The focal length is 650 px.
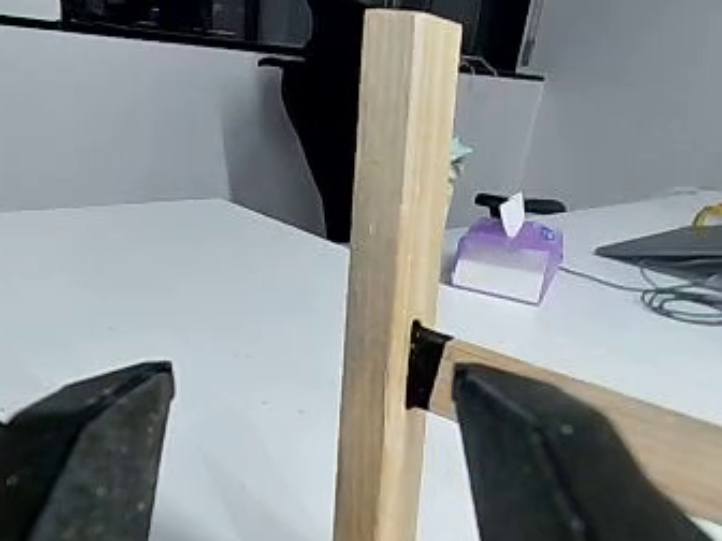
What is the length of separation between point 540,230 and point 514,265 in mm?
74

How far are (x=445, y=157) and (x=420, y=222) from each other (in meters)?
0.017

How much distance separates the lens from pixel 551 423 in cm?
7.2

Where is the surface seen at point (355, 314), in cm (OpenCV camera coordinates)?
(-0.2, 1.2, 17.1)

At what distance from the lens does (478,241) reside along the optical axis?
67.1 centimetres

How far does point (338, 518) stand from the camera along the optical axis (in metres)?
0.192

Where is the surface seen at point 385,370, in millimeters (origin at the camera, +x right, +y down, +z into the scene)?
(6, 26, 170)

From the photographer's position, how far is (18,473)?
6.2 centimetres

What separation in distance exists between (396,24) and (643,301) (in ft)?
1.819

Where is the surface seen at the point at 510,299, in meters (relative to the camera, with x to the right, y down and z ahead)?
(0.137, 0.028, 0.604)

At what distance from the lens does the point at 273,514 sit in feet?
0.938

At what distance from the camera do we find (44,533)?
57 mm

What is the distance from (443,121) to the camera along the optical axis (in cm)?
16.3

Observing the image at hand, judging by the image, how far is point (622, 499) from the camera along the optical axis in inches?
2.42

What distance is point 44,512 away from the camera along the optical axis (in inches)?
2.27
